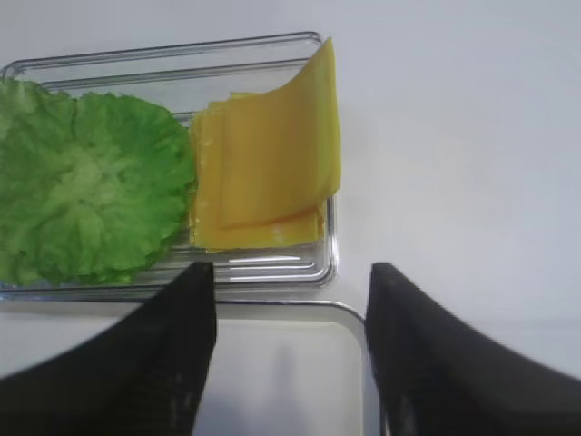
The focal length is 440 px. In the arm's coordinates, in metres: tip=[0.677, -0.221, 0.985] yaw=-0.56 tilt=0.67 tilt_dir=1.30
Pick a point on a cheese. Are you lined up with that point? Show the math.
Cheese: pixel (263, 173)
Spot straight below the gripper: (343, 309)
Offset right in the picture ≈ -0.040 m
Offset up in the picture ≈ 0.074 m
Picture right, in the arm's axes = (cos(yaw), sin(yaw)) = (cos(-0.56), sin(-0.56)) = (0.847, -0.531)
Picture up, in the arm's axes = (-sin(yaw), cos(yaw)) = (0.531, 0.847)
Move = offset right × picture right + offset up × picture up = -0.040 × (0.847, -0.531) + 0.074 × (0.531, 0.847) = (0.005, 0.084) m
New position = tip + move = (0.677, -0.221) + (0.005, 0.084) = (0.682, -0.137) m
Distance to move = √(0.005² + 0.084²) = 0.084 m
Lined up (within 0.02 m)? 0.084 ≥ 0.02, so no
